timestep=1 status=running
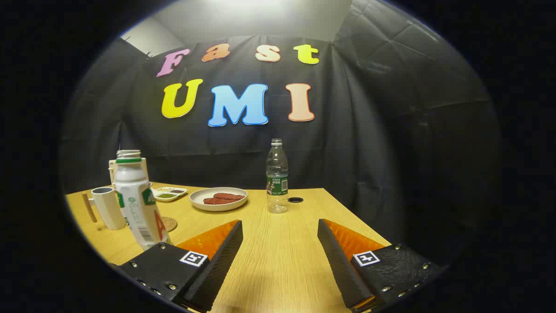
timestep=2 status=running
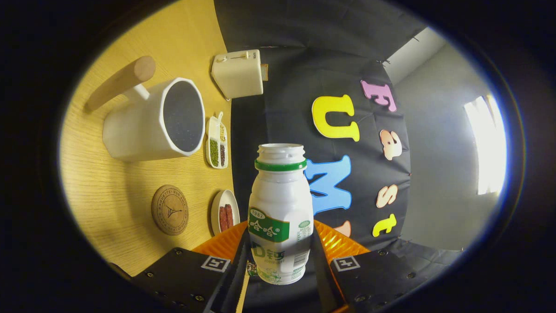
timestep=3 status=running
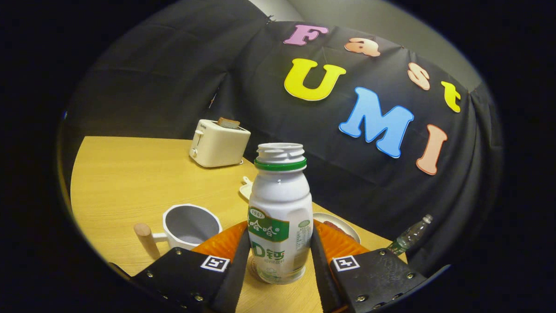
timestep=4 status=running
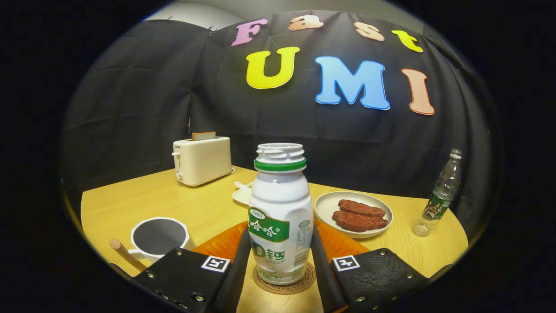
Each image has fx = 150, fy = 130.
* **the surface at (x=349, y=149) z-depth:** 59.6cm
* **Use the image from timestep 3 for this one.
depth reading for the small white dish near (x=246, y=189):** 46.5cm
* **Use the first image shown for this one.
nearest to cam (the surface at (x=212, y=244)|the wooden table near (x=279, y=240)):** the surface at (x=212, y=244)
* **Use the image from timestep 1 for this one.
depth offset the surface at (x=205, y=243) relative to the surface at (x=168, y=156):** -69.9cm
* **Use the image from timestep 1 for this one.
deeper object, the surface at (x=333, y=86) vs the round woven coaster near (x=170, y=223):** the surface at (x=333, y=86)
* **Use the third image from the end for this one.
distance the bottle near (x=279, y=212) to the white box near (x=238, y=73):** 50.7cm
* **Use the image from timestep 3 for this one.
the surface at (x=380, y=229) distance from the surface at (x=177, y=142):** 116.3cm
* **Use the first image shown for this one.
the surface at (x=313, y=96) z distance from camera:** 78.7cm
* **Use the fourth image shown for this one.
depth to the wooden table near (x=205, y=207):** 33.9cm
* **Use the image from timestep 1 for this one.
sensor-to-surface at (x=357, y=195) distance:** 67.9cm
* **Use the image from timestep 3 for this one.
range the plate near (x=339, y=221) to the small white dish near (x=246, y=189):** 31.9cm
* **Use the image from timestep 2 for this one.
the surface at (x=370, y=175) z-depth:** 80.6cm
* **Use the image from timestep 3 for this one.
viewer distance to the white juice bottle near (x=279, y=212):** 9.2cm
